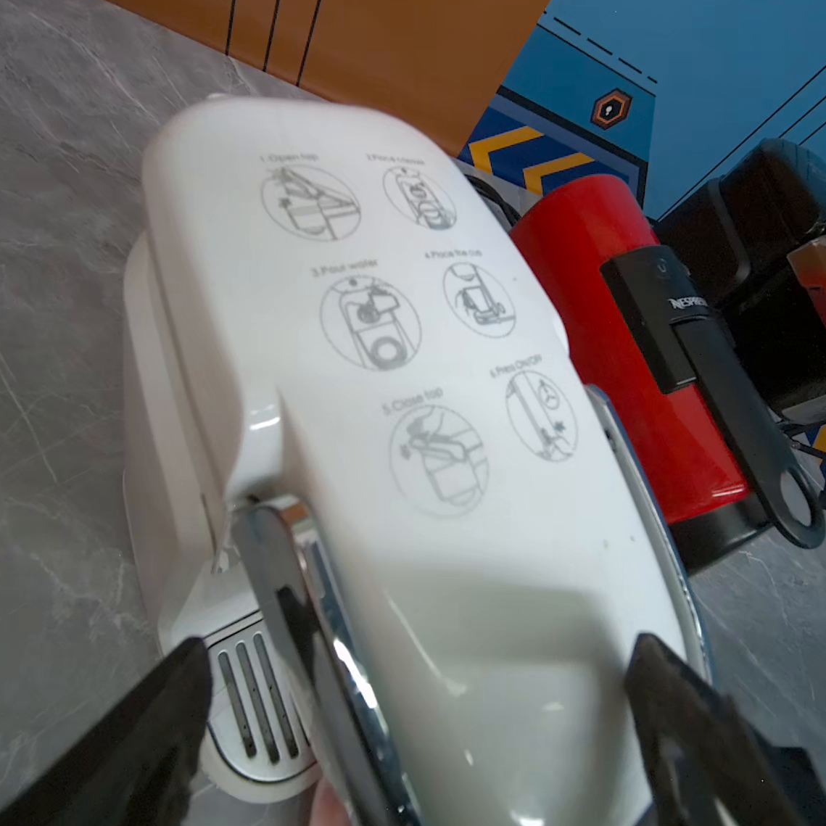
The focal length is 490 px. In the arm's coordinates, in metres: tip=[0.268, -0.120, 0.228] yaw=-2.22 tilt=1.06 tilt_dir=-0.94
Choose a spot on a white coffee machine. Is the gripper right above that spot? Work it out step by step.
White coffee machine: pixel (381, 336)
Going straight down, the gripper lands at: (421, 661)
Error right in the image ≈ -0.014 m
Error up in the image ≈ 0.062 m
Image right, in the arm's axes = (cos(yaw), sin(yaw)) = (cos(-2.22), sin(-2.22)) = (-0.605, -0.797)
Image up, in the arm's axes = (-sin(yaw), cos(yaw)) = (0.797, -0.605)
Move = error right × image right + error up × image up = -0.014 × (-0.605, -0.797) + 0.062 × (0.797, -0.605) = (0.058, -0.026) m
Goal = tip + move = (0.268, -0.120) + (0.058, -0.026) = (0.326, -0.146) m
Distance to move = √(0.058² + (-0.026)²) = 0.064 m
Lined up (within 0.02 m)? 0.064 ≥ 0.02, so no
